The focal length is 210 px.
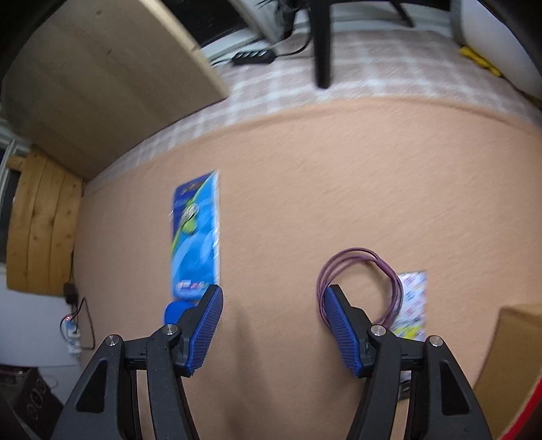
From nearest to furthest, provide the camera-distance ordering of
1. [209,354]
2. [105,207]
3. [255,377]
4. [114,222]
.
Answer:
[255,377], [209,354], [114,222], [105,207]

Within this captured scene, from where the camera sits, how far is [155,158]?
0.799 ft

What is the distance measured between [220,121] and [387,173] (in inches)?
6.85

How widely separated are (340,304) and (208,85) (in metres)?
0.245

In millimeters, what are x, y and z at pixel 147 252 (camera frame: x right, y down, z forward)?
(-146, 20, 214)

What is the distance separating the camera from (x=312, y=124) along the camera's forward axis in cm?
14.7

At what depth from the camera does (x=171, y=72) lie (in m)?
0.161

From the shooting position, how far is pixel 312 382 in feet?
0.378

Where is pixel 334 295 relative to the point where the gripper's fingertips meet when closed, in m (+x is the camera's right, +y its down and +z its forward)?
(0.032, -0.004, -0.025)

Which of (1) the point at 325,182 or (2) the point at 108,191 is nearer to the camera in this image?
(1) the point at 325,182

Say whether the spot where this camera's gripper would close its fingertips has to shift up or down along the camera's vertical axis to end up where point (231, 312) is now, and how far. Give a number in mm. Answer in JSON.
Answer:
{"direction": "down", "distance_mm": 23}

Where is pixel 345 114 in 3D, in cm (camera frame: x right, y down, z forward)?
(5.7, -9.4, 13.6)

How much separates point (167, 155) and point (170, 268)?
0.144m

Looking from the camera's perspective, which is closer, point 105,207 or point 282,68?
point 282,68

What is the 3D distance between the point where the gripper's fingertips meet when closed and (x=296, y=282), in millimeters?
17

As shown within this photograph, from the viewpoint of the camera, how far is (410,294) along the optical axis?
9.3 cm

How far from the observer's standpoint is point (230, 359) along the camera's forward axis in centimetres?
14.5

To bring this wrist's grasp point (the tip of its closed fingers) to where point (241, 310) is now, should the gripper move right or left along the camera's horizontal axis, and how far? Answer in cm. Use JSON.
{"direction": "left", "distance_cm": 2.4}

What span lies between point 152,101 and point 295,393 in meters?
0.351

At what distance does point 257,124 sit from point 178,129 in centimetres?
13.6

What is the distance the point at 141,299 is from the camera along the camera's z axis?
8.24 inches

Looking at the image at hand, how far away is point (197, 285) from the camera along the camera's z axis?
0.162m

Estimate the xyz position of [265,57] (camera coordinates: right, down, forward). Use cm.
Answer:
(-0.8, -21.1, 18.2)

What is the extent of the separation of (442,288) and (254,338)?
13.2 cm

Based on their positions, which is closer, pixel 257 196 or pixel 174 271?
pixel 257 196

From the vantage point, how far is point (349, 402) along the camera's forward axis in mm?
101

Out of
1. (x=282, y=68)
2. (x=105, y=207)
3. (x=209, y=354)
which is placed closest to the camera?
(x=209, y=354)
